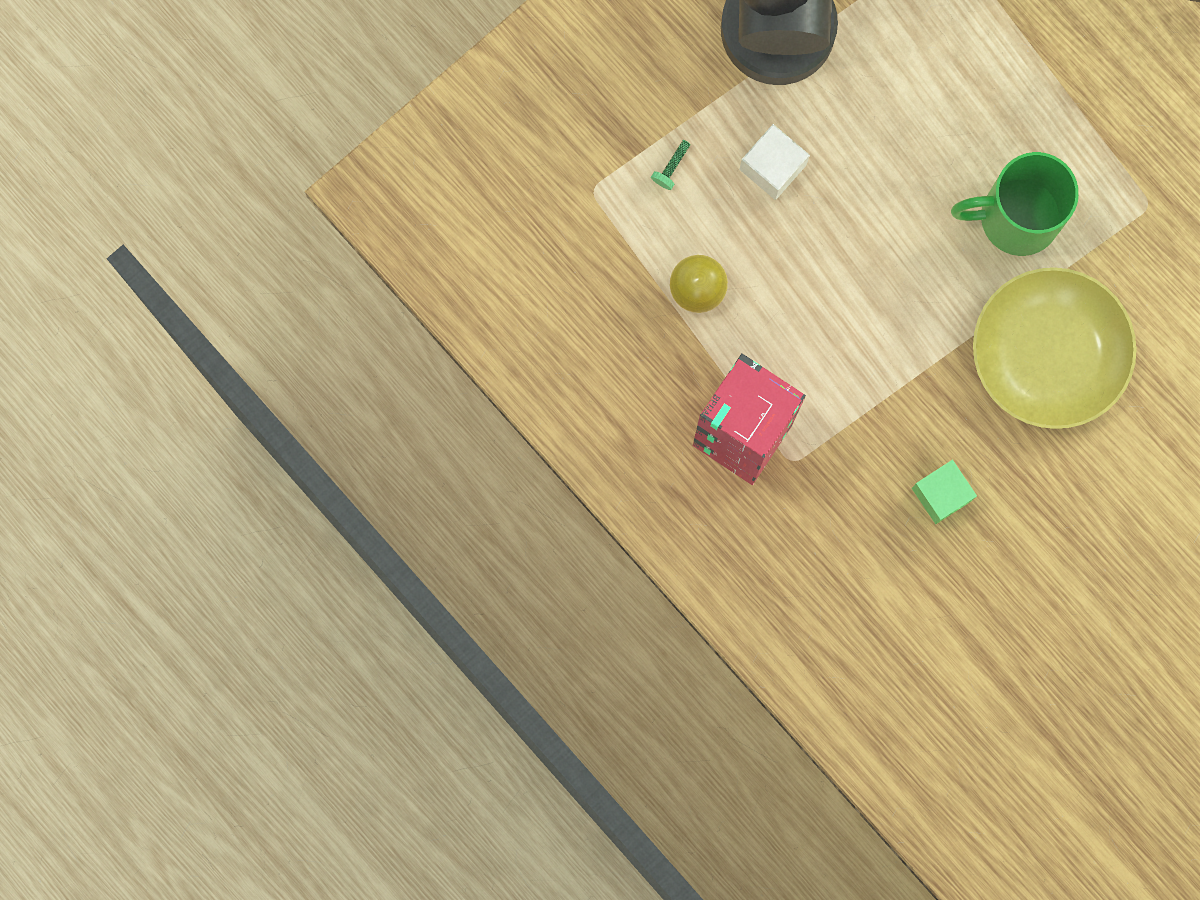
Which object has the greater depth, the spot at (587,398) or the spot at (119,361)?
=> the spot at (119,361)
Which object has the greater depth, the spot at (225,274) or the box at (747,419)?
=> the spot at (225,274)
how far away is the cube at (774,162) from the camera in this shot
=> about 9.4 feet
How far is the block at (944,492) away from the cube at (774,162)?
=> about 1.2 feet
